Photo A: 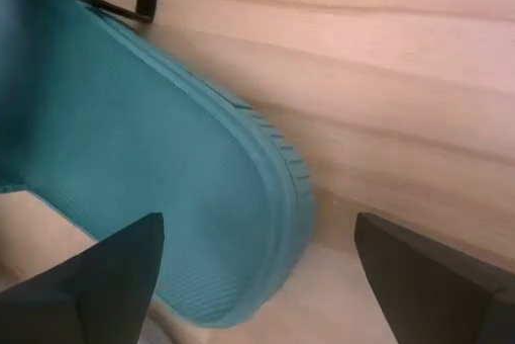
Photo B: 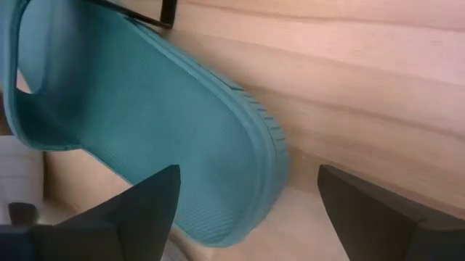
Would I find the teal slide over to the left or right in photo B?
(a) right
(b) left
b
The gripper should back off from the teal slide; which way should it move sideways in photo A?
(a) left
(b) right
b
